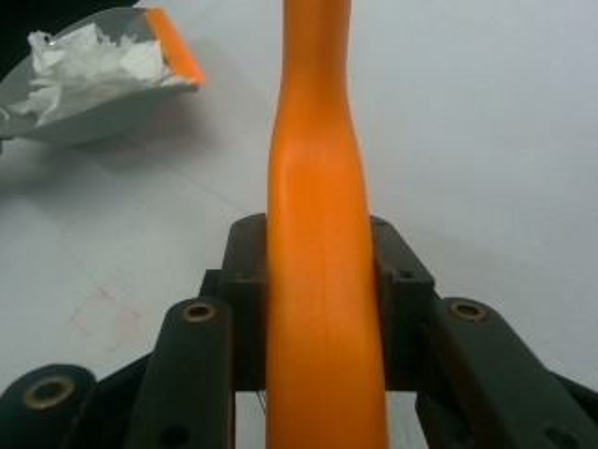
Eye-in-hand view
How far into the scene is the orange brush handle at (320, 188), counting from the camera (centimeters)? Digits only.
9.3
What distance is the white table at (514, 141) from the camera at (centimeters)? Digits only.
22.9
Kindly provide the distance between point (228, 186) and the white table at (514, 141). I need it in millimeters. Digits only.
168
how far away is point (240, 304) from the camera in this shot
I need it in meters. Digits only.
0.077
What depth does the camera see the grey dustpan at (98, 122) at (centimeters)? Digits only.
27.1
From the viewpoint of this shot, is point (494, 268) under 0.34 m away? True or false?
True
